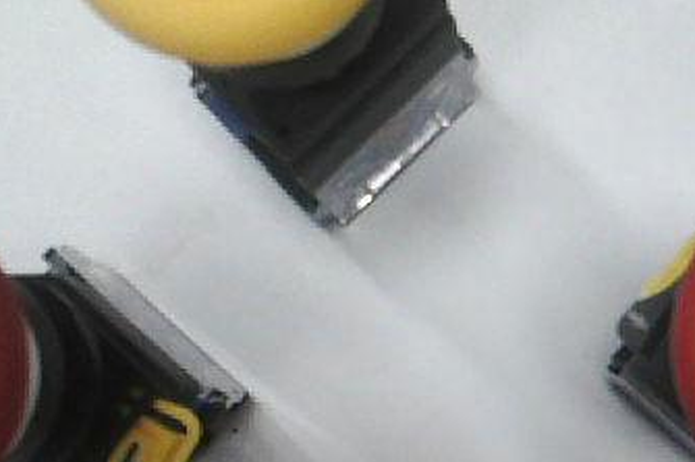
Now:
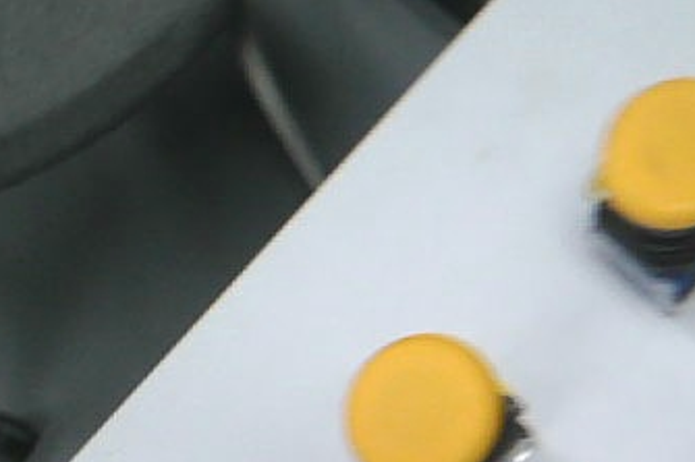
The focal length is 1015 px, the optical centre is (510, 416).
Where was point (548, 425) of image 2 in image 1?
[504, 60]
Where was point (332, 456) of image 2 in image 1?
[115, 89]
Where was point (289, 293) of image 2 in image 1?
out of view
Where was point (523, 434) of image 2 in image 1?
[459, 40]
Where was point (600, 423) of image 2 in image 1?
[596, 62]
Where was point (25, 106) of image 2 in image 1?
out of view
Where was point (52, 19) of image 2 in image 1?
out of view
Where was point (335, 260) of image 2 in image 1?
out of view
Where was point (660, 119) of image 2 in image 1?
out of view
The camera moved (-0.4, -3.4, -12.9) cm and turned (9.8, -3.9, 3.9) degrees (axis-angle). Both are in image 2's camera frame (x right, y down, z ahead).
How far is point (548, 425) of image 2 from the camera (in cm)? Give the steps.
Same point in image 1: (504, 60)
Lens distortion: small
Without the rotation = (504, 60) rotated by (-9.8, 3.9, -3.9) degrees = (555, 244)
Shift in y = 244 - 425 = -181 px
Pixels from centre = 244 - 416 = -172 px
Depth = (focal length × move down - pixels from centre × move ahead) / shift = (1015 × (-3.4) - (-172) × (-12.9)) / (-181) = (-3451 - 2218.8) / (-181) = -5669.8 / (-181) = 31.3 cm
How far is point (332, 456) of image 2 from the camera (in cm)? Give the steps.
Same point in image 1: (115, 89)
Lens distortion: small
Without the rotation = (115, 89) rotated by (-9.8, 3.9, -3.9) degrees = (191, 301)
Shift in y = 301 - 456 = -155 px
Pixels from centre = 301 - 416 = -115 px
Depth = (focal length × move down - pixels from centre × move ahead) / shift = (1015 × (-3.4) - (-115) × (-12.9)) / (-155) = (-3451 - 1483.5) / (-155) = -4934.5 / (-155) = 31.8 cm
